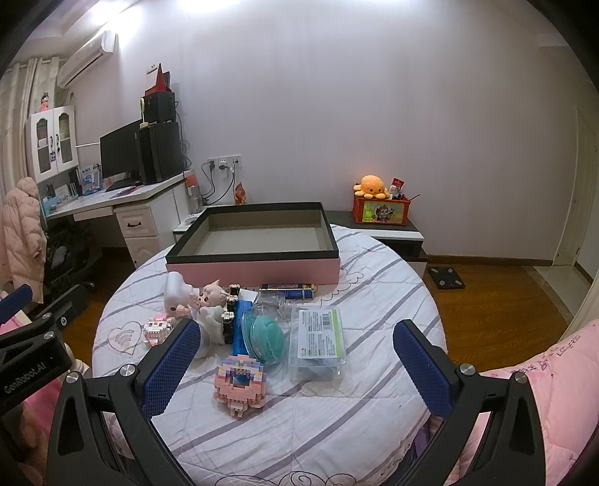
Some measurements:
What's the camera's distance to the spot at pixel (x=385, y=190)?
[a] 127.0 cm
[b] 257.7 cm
a
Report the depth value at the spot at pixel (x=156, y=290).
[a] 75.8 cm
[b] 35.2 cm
b
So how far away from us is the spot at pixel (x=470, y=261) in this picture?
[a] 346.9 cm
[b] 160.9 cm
b
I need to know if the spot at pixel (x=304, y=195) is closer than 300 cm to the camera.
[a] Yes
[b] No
a
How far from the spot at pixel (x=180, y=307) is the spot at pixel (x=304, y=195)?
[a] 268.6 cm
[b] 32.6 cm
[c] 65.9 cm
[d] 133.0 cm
d
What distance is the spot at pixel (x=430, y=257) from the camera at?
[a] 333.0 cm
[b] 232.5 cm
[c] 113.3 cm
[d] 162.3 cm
d
